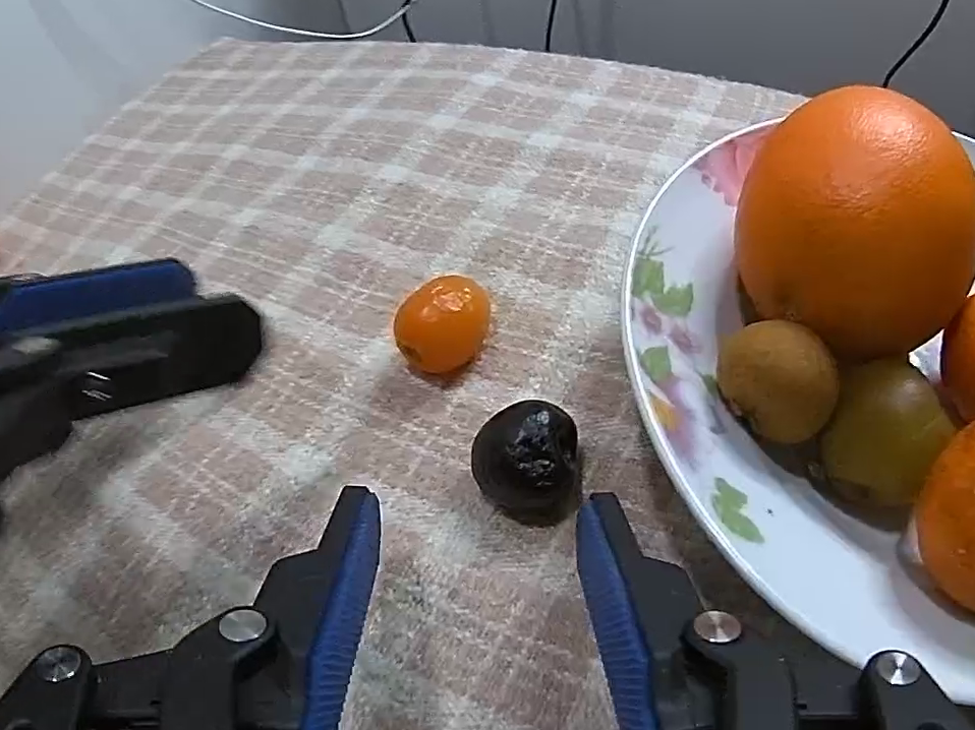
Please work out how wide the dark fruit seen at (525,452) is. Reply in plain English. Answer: The dark fruit seen at (525,452) has a width of 0.025 m.
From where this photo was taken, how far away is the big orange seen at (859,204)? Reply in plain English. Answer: Measured from the camera, the big orange seen at (859,204) is 0.109 m away.
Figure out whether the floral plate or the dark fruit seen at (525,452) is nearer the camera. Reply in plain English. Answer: Looking at the dark fruit seen at (525,452) and the floral plate, what sits nearer the lens is the floral plate.
